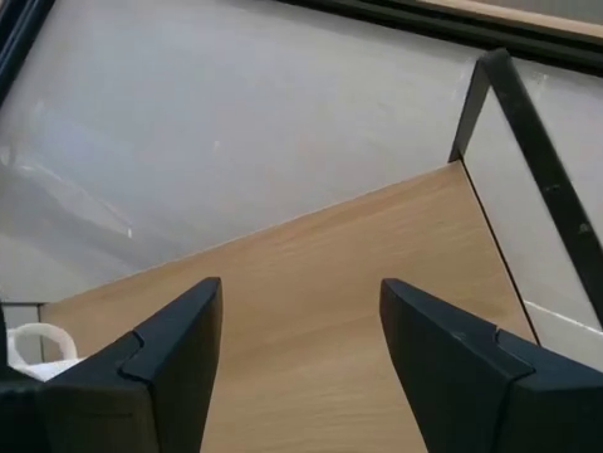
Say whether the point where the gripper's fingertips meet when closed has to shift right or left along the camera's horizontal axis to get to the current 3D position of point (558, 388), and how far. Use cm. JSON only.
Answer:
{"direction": "right", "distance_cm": 3.0}

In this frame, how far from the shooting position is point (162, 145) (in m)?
0.431

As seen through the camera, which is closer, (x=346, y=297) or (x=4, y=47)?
(x=346, y=297)

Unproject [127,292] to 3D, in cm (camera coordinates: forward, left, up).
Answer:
(35.9, 15.7, -6.0)

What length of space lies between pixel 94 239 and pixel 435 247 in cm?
34.4

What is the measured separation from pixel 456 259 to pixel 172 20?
0.411 meters

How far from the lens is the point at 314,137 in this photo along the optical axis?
38.3cm

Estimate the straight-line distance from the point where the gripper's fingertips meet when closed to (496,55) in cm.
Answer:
13.7

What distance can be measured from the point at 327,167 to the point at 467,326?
30.3 centimetres

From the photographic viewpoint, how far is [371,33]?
39.3 centimetres

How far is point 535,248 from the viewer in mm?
301

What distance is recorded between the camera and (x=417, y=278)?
0.294 meters

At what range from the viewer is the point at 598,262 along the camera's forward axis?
14.9 centimetres

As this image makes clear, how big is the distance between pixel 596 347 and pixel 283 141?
28.8cm

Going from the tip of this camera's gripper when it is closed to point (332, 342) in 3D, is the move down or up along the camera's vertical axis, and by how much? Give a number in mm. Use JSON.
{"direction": "down", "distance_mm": 66}

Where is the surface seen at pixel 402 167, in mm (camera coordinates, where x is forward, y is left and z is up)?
(353, -85, 50)

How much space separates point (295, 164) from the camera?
1.254ft

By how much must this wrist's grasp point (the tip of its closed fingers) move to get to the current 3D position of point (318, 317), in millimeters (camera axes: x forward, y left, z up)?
(198, -9, -49)

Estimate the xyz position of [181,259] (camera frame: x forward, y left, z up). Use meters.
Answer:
(0.351, 0.105, -0.029)

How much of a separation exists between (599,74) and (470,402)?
357 millimetres

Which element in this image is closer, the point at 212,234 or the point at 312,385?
the point at 312,385

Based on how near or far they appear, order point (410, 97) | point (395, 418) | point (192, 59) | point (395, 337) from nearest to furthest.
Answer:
point (395, 337), point (395, 418), point (410, 97), point (192, 59)

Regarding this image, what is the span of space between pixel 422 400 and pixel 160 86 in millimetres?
453

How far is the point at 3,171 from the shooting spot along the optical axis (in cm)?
48.7

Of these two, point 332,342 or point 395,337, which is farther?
point 332,342

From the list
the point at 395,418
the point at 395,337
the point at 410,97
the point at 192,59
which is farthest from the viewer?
the point at 192,59

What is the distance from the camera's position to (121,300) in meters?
0.360
